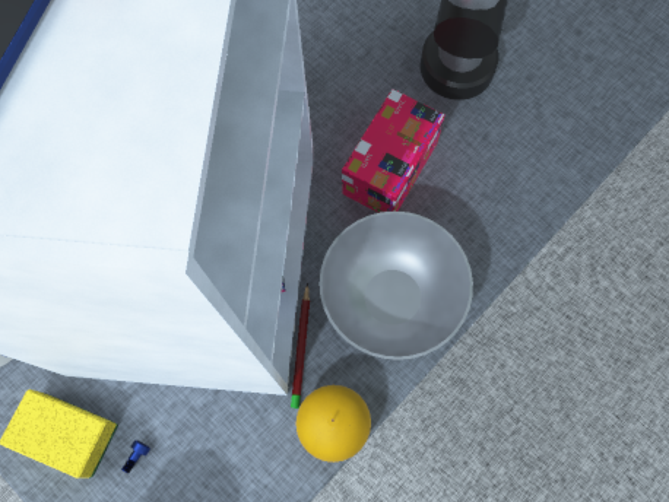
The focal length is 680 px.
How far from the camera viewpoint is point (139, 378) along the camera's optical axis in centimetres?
70.0

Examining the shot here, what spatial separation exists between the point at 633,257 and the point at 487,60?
1.058 metres

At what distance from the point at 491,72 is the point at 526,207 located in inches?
6.59

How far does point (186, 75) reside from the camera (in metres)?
0.309

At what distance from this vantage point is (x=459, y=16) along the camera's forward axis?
697 mm

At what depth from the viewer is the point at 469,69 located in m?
0.802

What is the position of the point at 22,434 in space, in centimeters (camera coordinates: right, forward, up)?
(-30.6, 68.4, -18.0)

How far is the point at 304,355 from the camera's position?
2.419 ft

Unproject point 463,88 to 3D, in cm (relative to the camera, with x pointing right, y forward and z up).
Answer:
(15.3, 80.4, 19.2)

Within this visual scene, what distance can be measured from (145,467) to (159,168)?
504 millimetres

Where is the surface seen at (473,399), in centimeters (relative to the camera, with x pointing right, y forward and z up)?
(32.4, 157.8, -34.4)

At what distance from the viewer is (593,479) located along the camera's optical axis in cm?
151.8

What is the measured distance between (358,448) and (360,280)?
18.5 cm

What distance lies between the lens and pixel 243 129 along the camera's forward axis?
18.60 inches

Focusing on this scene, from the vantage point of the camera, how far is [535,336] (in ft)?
5.313

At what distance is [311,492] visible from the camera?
2.294ft
